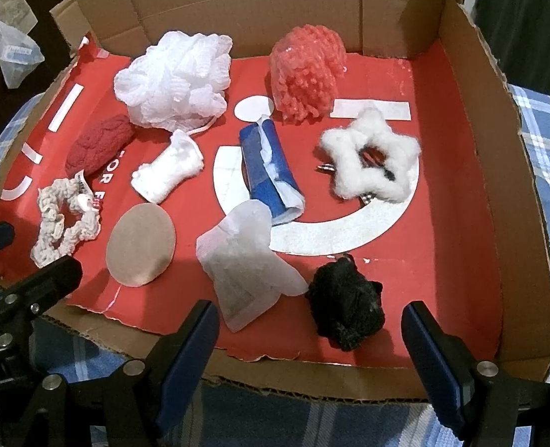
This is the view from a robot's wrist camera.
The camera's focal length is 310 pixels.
The distance from the camera to the spot at (x=315, y=49) comes out to 185 millimetres.
The distance from the camera to the spot at (x=431, y=48) comes out to 210 millimetres.
The distance from the camera to the spot at (x=182, y=315) comes out to 161 millimetres.
